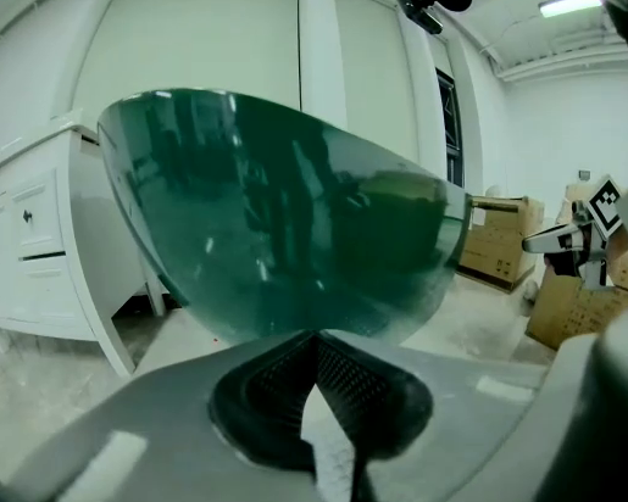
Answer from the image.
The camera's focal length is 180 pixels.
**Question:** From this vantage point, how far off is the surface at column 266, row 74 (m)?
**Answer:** Its depth is about 0.813 metres.

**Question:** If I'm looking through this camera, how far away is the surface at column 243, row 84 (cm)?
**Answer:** Around 79.4 centimetres.

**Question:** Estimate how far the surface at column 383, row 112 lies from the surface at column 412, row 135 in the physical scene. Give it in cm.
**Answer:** ~32.3 centimetres

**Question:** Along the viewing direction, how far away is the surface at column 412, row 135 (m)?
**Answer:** The depth is 1.215 metres.

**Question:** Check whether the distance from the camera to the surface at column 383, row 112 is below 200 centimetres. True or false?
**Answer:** True

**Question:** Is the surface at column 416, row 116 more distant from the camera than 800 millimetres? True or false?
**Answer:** True

